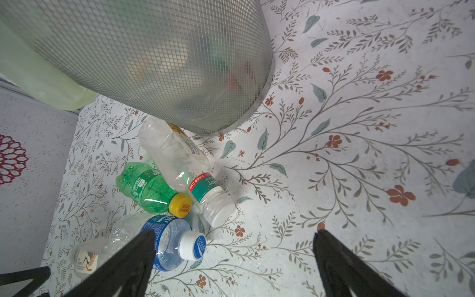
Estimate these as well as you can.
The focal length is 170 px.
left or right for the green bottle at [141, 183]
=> left
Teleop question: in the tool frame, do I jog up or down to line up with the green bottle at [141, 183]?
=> down
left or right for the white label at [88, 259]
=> left
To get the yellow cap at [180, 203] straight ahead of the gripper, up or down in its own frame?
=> down
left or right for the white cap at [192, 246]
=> left
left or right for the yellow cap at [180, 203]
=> left
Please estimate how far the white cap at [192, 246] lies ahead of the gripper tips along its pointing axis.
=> 70 mm
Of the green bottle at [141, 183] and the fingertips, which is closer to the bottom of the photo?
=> the fingertips
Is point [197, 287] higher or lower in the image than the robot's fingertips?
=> lower
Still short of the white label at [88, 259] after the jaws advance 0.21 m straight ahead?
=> no
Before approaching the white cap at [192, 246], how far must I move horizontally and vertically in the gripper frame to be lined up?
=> 53 mm left; 112 mm down
